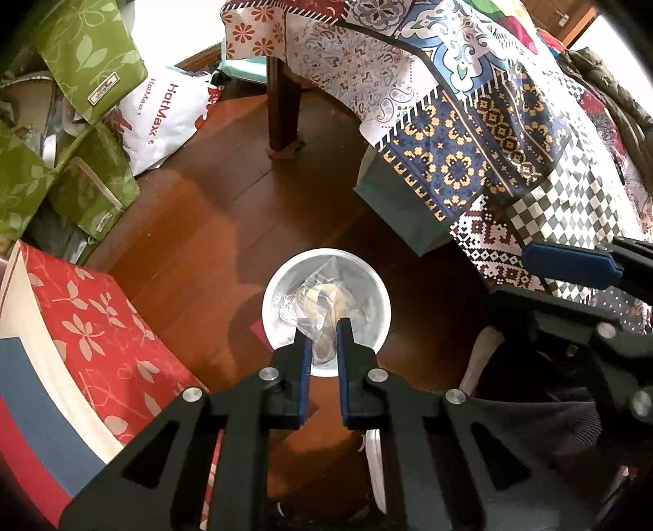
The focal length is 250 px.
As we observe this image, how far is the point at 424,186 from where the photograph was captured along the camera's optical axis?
9.66 inches

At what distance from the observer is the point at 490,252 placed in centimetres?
26.5

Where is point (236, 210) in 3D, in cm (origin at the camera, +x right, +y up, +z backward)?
(-21.5, 12.4, -55.8)

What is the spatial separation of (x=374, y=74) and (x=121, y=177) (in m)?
0.607

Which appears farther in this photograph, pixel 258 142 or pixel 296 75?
pixel 258 142

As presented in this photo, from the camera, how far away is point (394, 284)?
0.577 metres

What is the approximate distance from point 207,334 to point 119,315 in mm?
204

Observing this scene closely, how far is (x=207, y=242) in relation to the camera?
1.743ft

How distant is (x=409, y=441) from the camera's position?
4.9 centimetres

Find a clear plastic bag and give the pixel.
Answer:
(323, 298)

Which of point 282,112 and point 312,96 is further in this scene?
point 312,96

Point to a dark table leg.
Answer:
(282,110)

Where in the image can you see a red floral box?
[94,327]

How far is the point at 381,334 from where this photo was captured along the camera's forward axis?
35.4 centimetres

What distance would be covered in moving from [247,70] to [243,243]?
20.10 inches

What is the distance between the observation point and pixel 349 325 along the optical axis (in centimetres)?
11.2

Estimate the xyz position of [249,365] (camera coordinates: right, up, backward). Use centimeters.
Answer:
(-16.6, -21.9, -48.8)

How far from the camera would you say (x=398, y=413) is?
59mm

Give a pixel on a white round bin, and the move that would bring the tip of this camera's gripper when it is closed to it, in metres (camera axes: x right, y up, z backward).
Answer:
[327,252], offset (0.000, 0.051, -0.235)

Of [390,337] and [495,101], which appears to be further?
[390,337]

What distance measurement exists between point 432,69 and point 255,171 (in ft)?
1.668
